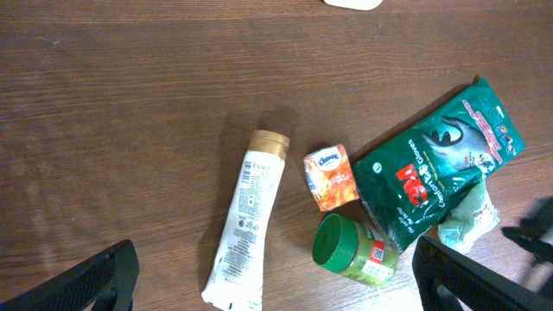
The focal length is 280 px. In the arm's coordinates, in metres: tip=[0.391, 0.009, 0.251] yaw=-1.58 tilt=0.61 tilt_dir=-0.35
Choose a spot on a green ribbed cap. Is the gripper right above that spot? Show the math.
Green ribbed cap: pixel (334, 245)
Going straight down, the gripper lands at: (227, 207)
Error right in the image: about 0.116 m
Error up in the image: about -0.040 m
Image right, in the arm's axes = (cos(yaw), sin(yaw)) = (cos(-1.58), sin(-1.58)) = (-0.009, -1.000)
Image up, in the arm's axes = (-sin(yaw), cos(yaw)) = (1.000, -0.009)
Move = error right * image right + error up * image up = 0.116 * (-0.009, -1.000) + (-0.040) * (1.000, -0.009) = (-0.041, -0.116) m
Target = tip + move = (0.391, 0.009) + (-0.041, -0.116) = (0.350, -0.107) m
Length of the move = sqrt((-0.041)^2 + (-0.116)^2) = 0.123 m
Lined up (within 0.02 m)? 0.123 >= 0.02, so no
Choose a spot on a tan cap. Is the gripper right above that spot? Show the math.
Tan cap: pixel (268, 142)
Going straight down, the gripper lands at: (227, 207)
Error right in the image: about 0.040 m
Error up in the image: about 0.076 m
Image right, in the arm's axes = (cos(yaw), sin(yaw)) = (cos(-1.58), sin(-1.58)) = (-0.009, -1.000)
Image up, in the arm's axes = (-sin(yaw), cos(yaw)) = (1.000, -0.009)
Move = error right * image right + error up * image up = 0.040 * (-0.009, -1.000) + 0.076 * (1.000, -0.009) = (0.076, -0.041) m
Target = tip + move = (0.391, 0.009) + (0.076, -0.041) = (0.467, -0.032) m
Length of the move = sqrt(0.076^2 + (-0.041)^2) = 0.086 m
Lined up (within 0.02 m)? 0.086 >= 0.02, so no
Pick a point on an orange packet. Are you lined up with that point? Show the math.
Orange packet: pixel (329, 174)
Going straight down, the gripper lands at: (227, 207)
Error right in the image: about 0.124 m
Error up in the image: about 0.043 m
Image right, in the arm's axes = (cos(yaw), sin(yaw)) = (cos(-1.58), sin(-1.58)) = (-0.009, -1.000)
Image up, in the arm's axes = (-sin(yaw), cos(yaw)) = (1.000, -0.009)
Move = error right * image right + error up * image up = 0.124 * (-0.009, -1.000) + 0.043 * (1.000, -0.009) = (0.042, -0.124) m
Target = tip + move = (0.391, 0.009) + (0.042, -0.124) = (0.433, -0.115) m
Length of the move = sqrt(0.042^2 + (-0.124)^2) = 0.131 m
Lined up (within 0.02 m)? 0.131 >= 0.02, so no
